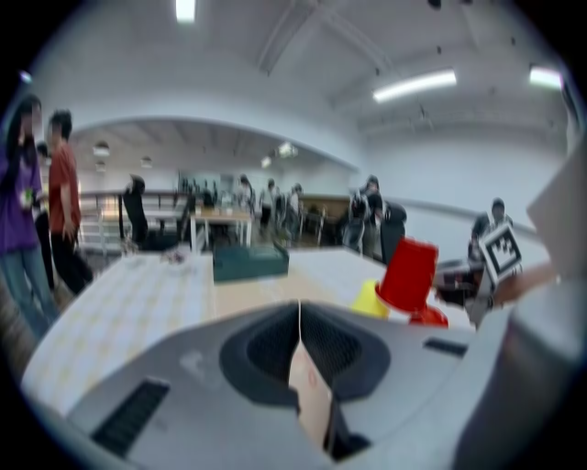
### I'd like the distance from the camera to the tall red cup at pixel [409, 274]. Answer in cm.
11.9

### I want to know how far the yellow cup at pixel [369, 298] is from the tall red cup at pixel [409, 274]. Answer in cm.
6.5

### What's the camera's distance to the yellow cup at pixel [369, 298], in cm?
16.2

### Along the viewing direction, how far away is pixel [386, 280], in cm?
14.5

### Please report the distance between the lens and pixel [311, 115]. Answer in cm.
208.0

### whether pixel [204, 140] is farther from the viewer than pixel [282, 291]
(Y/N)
Y

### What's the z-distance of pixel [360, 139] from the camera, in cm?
275.1

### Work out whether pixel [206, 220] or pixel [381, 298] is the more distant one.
pixel [206, 220]

